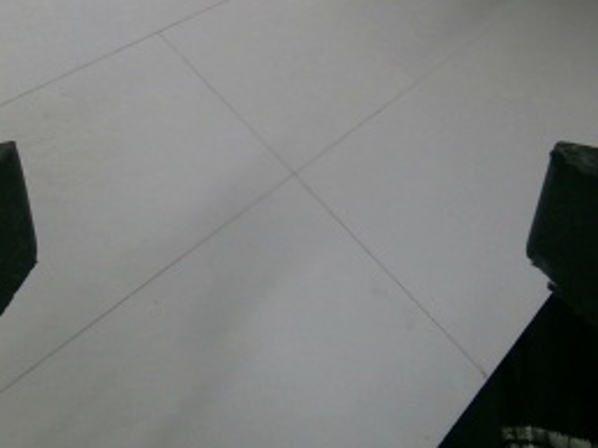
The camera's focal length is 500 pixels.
pixel (460, 162) camera range ... 242 mm.
measured depth of pixel (405, 100) ... 249 mm.
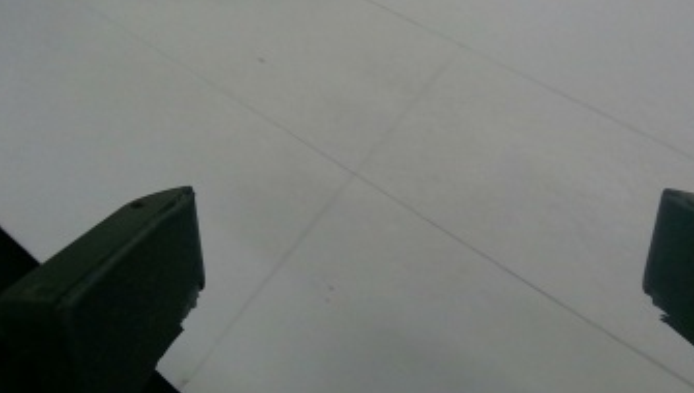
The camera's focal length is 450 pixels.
pixel (257, 319) camera range ... 180 mm.
measured depth of pixel (255, 98) ... 228 mm.
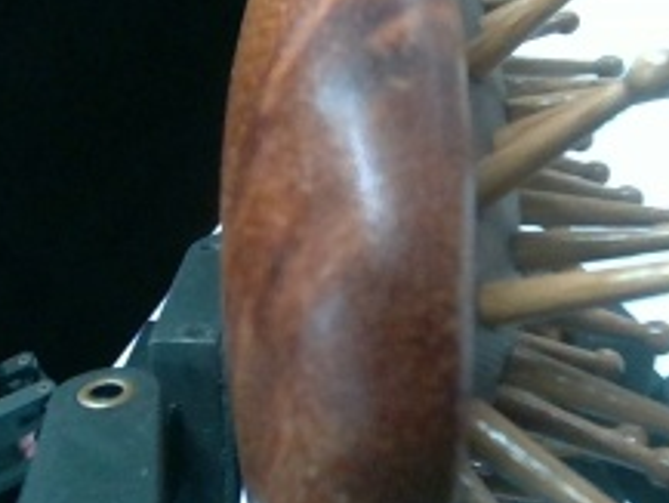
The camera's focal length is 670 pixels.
pixel (97, 442) camera range ... 67 mm.
measured depth of pixel (38, 356) ... 1208 mm.
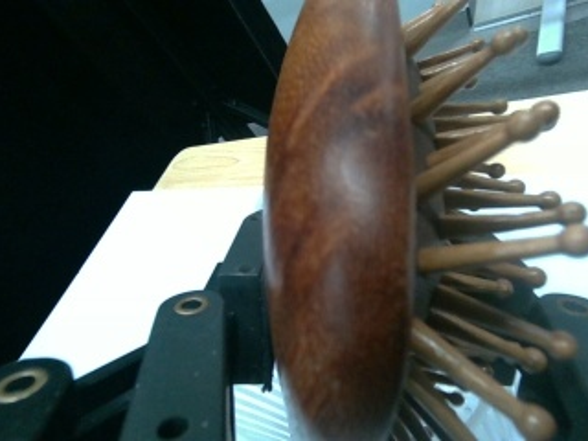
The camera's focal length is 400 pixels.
pixel (520, 83) camera range ... 1057 mm.
measured depth of pixel (190, 37) ... 1254 mm.
